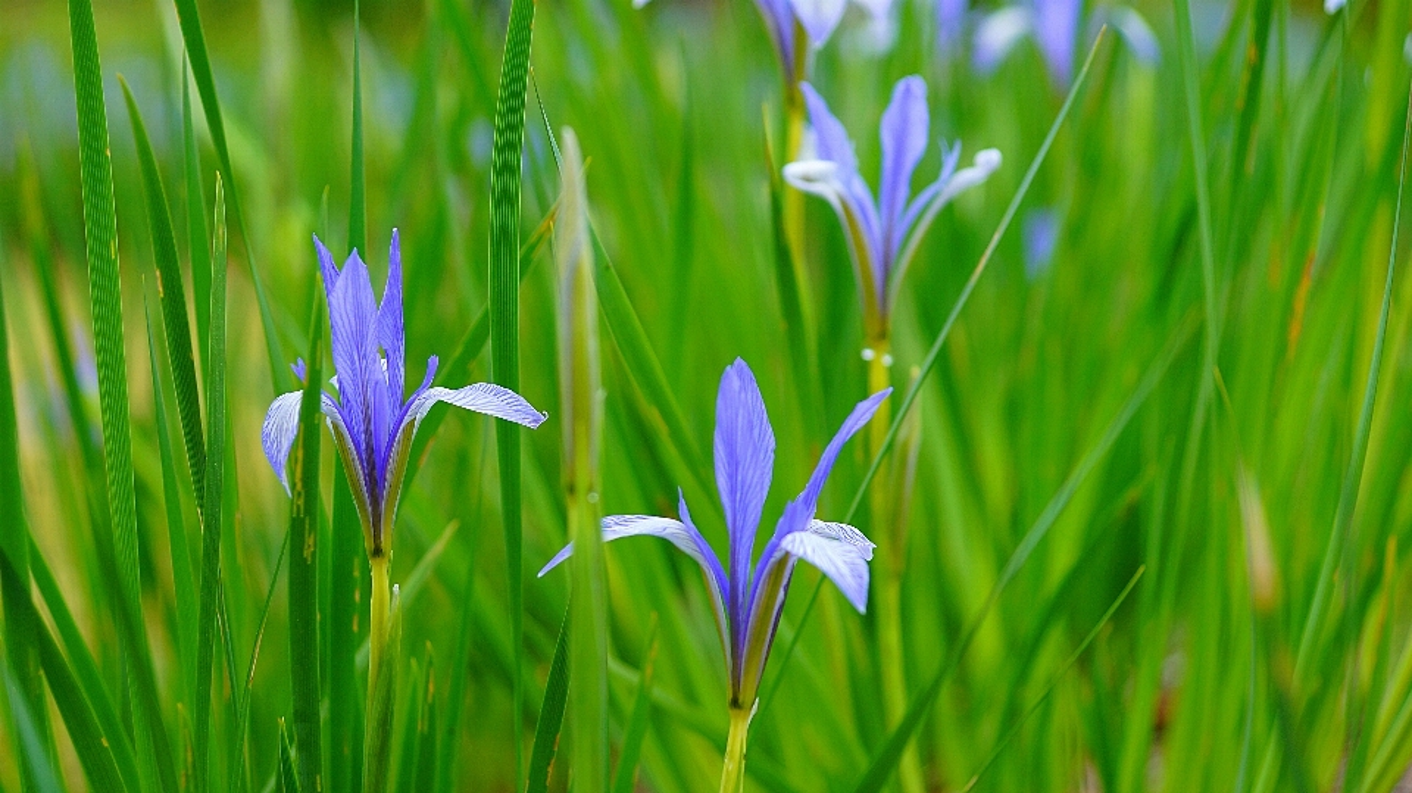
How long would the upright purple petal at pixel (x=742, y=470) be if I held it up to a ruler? Approx. 4.7 cm
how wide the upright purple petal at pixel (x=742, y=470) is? Approx. 1.0 cm
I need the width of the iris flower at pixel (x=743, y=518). Approx. 6.3 cm
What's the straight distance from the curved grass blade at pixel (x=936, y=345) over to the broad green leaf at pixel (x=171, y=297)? Approx. 15.6 cm
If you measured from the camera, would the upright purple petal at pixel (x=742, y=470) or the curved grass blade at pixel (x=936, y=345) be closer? The upright purple petal
